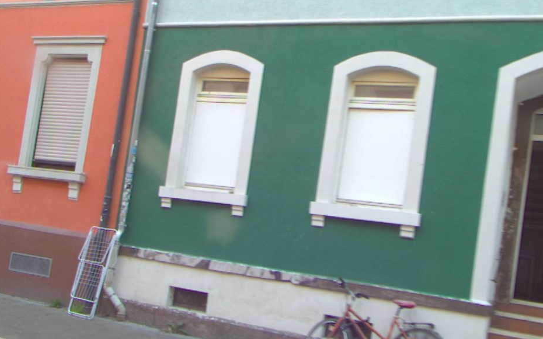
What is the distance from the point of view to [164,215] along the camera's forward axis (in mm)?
8400

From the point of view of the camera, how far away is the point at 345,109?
7.67 meters

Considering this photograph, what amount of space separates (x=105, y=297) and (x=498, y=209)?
561 cm

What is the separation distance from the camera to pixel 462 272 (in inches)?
260

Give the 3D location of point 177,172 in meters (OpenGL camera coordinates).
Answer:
(-1.37, -0.05, -8.46)

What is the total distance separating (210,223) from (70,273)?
2.47 meters

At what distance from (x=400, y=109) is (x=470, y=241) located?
6.14ft

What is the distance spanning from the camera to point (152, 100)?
8.81 m

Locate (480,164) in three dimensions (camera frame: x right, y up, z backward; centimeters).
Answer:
(245, 5, -674)

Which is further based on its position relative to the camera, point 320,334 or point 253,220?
point 253,220

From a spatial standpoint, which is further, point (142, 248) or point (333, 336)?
point (142, 248)

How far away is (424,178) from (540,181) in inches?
284

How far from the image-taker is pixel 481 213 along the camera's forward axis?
661 centimetres

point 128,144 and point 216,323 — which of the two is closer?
point 216,323

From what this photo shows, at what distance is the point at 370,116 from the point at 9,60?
6.37m

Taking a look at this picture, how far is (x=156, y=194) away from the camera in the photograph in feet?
27.9

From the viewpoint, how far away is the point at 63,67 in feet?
32.2

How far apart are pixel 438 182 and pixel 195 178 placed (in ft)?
11.6

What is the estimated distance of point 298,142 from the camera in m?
7.73

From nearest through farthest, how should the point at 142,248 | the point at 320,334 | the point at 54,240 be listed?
the point at 320,334
the point at 142,248
the point at 54,240

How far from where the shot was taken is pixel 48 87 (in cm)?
986

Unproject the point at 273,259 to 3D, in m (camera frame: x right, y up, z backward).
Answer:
(0.03, -1.16, -7.60)

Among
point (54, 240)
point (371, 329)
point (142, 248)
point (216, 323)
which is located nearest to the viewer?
point (371, 329)
